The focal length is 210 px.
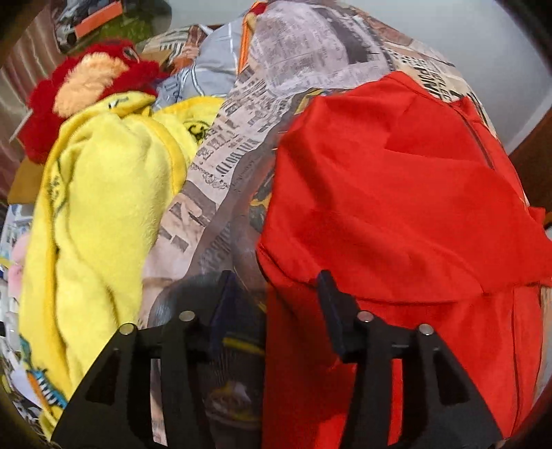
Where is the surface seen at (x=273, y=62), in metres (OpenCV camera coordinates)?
(-0.005, -0.260, 0.273)

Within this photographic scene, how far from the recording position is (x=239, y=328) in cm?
12.0

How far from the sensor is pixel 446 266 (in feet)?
0.429

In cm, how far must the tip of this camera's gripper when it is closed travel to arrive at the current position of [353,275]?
5.5

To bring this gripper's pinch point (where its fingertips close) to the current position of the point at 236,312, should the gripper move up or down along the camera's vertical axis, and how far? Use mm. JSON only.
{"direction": "down", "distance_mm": 22}

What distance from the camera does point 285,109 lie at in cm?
25.8

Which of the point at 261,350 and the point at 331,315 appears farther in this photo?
the point at 261,350

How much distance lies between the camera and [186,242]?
5.63 inches

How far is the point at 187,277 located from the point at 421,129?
30.2 centimetres

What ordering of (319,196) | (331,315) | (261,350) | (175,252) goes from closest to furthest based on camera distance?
(331,315), (261,350), (175,252), (319,196)

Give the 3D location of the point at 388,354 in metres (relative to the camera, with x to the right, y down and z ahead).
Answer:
(0.039, 0.045, 0.055)

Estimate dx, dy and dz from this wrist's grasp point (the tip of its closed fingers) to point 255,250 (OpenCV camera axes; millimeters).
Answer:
(-14, -15, 20)

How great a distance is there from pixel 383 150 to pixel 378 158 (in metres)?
0.018

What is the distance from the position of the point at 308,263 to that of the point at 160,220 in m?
0.114

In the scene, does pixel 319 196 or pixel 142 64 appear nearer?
pixel 319 196

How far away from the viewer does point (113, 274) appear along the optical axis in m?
0.108

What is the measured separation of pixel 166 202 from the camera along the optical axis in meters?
0.155

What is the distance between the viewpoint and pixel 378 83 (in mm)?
229

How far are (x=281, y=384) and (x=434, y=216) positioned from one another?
186 millimetres

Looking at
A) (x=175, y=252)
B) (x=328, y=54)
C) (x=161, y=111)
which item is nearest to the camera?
(x=175, y=252)

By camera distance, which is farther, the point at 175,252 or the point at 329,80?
the point at 329,80

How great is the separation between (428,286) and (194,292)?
0.169m

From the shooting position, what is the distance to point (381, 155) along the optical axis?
20.0 cm

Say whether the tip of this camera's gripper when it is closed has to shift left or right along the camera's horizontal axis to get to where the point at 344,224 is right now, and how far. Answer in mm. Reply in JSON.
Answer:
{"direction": "right", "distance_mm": 50}

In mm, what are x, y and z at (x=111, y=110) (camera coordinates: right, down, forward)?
(-191, -129, 163)

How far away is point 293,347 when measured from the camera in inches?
4.59

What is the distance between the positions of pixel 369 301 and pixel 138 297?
6.24 inches
